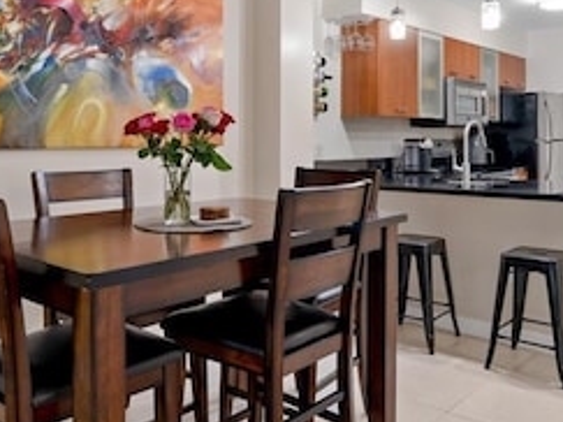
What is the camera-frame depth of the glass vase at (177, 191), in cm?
210.9
